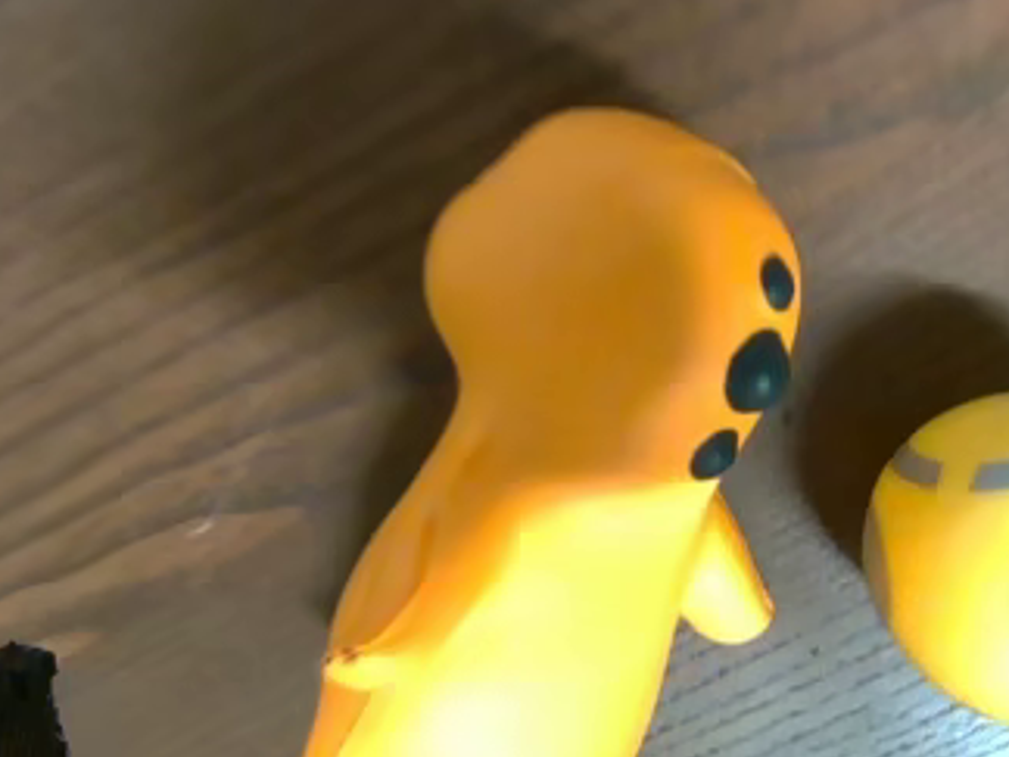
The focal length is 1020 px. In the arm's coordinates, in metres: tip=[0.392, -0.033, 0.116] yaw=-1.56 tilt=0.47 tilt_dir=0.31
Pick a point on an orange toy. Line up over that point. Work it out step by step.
Orange toy: pixel (615, 257)
Going straight down, the gripper lands at: (579, 567)
Offset right in the picture: about 0.005 m
Offset up in the picture: about 0.048 m
Picture right, in the arm's axes = (cos(yaw), sin(yaw)) = (cos(-1.56), sin(-1.56)) = (0.011, -1.000)
Picture up, in the arm's axes = (-sin(yaw), cos(yaw)) = (1.000, 0.011)
Move = offset right * picture right + offset up * picture up = 0.005 * (0.011, -1.000) + 0.048 * (1.000, 0.011) = (0.048, -0.004) m
New position = tip + move = (0.392, -0.033) + (0.048, -0.004) = (0.440, -0.037) m
Distance to move = sqrt(0.048^2 + (-0.004)^2) = 0.048 m
Already lined up (within 0.02 m)? 0.048 >= 0.02, so no
